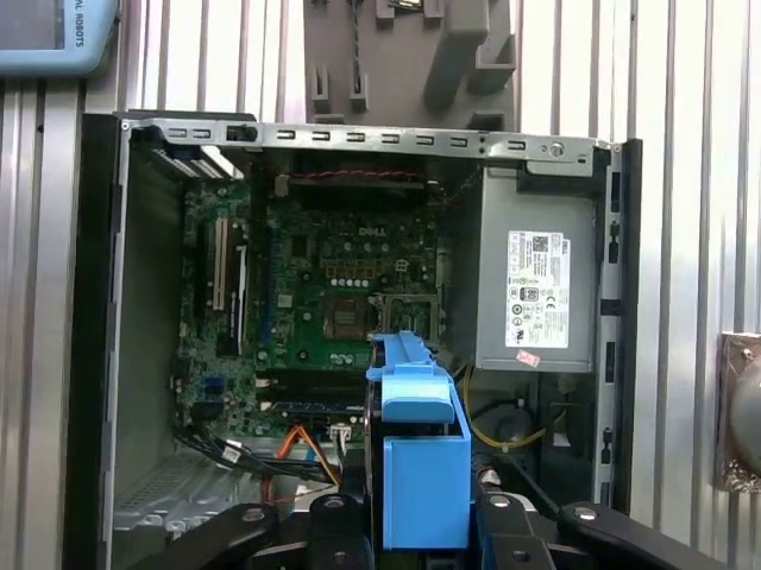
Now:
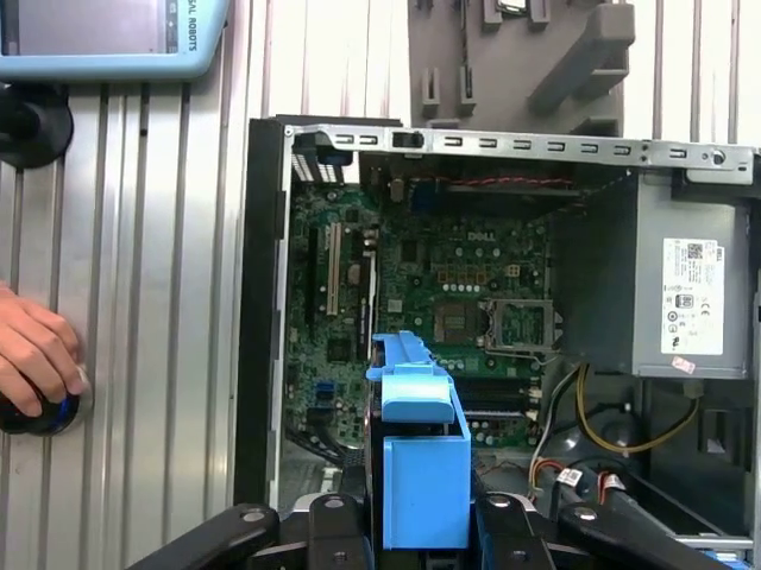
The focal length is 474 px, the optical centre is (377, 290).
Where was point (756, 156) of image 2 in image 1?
[596, 148]
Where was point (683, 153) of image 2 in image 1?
[521, 145]
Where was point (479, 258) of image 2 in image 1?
[369, 253]
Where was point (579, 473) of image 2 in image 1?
hidden
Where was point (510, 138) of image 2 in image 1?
[344, 130]
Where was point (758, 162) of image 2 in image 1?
[598, 154]
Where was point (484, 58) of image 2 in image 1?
[379, 54]
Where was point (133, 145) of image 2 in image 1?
[29, 142]
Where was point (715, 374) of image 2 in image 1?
[560, 367]
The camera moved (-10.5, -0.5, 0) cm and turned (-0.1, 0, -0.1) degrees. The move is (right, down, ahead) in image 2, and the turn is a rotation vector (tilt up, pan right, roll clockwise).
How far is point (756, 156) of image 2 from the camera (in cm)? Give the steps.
Match in image 1: (596, 148)
Lens distortion: small
With the camera's turn undone = (596, 148) rotated by (0.1, 0, 0.1) degrees = (596, 147)
Shift in x = 596 - 756 = -160 px
Pixels from centre = 596 - 377 = 219 px
Depth = (focal length * move right - pixels from centre * move ahead) / shift = (474 * (-10.5) - 219 * 0) / (-160) = (-4977 - 0) / (-160) = -4977 / (-160) = 31.1 cm
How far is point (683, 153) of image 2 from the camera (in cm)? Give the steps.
Match in image 1: (521, 145)
Lens distortion: small
With the camera's turn undone = (521, 145) rotated by (0.1, 0, 0.1) degrees = (521, 144)
Shift in x = 521 - 683 = -162 px
Pixels from centre = 521 - 377 = 144 px
Depth = (focal length * move right - pixels from centre * move ahead) / shift = (474 * (-10.5) - 144 * 0) / (-162) = (-4977 - 0) / (-162) = -4977 / (-162) = 30.7 cm
